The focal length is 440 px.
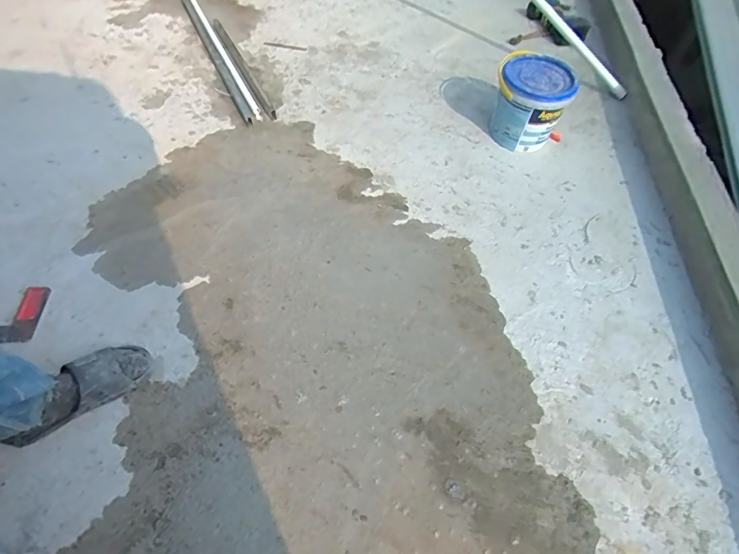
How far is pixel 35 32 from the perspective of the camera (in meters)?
1.512

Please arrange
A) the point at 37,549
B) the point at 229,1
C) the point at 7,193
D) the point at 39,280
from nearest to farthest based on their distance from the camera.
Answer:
the point at 37,549 < the point at 39,280 < the point at 7,193 < the point at 229,1

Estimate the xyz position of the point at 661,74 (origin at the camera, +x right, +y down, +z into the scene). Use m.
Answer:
(0.879, -0.608, 1.331)

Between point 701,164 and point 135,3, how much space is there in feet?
6.434

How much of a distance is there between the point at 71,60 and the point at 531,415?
5.625ft

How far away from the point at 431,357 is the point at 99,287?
734 mm

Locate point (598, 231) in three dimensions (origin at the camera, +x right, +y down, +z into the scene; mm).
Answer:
(576, -114, 1111)

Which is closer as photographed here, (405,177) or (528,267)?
(528,267)

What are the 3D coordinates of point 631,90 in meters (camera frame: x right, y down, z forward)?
(0.803, -0.573, 1.356)

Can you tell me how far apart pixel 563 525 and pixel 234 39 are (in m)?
1.670

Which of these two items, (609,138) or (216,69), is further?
(216,69)

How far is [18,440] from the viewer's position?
2.408 feet

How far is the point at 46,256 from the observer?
1.010 meters

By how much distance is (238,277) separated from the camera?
1.009 metres

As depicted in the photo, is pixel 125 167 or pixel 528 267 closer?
pixel 528 267

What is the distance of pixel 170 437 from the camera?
0.794 m

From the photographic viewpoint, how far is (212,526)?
0.716 m

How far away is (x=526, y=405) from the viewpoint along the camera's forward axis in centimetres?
86.1

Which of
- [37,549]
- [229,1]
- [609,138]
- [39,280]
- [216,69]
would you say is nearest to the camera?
[37,549]

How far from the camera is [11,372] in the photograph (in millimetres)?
656

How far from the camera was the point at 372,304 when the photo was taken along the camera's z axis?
0.976 metres

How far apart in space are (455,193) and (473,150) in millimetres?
176

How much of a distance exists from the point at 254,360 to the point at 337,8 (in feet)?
4.863
